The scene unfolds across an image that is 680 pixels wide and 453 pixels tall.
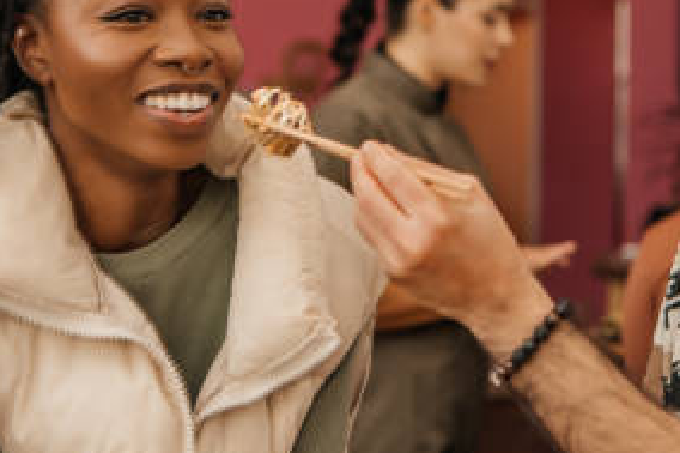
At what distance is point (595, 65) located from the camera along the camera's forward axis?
9973 millimetres

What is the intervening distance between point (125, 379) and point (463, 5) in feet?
5.28

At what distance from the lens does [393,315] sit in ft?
9.11

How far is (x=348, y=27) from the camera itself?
3329mm

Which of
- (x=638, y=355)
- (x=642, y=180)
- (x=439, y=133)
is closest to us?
(x=638, y=355)

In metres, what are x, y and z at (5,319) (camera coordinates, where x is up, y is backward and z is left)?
(-0.09, -1.58, 0.34)

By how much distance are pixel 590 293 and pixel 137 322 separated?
800cm

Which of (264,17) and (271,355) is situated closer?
(271,355)

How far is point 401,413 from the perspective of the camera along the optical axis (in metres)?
2.81

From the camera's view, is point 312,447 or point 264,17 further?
point 264,17

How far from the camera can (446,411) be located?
112 inches

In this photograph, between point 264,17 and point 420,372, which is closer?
point 420,372

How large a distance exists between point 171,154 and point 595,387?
0.58 metres

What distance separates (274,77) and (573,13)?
12.2ft

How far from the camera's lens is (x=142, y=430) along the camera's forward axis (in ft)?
5.09

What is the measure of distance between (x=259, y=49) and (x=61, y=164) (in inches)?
204

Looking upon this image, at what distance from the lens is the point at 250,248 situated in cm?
166

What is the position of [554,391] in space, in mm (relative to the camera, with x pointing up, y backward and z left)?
(-141, -1311, -183)

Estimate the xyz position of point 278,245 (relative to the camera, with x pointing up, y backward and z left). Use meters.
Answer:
(-0.02, -1.65, 0.06)

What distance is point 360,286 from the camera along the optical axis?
175 cm

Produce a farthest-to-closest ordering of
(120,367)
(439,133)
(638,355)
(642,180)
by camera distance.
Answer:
(642,180) → (439,133) → (638,355) → (120,367)

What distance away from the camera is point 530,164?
392 inches

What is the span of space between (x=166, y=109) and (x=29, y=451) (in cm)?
39
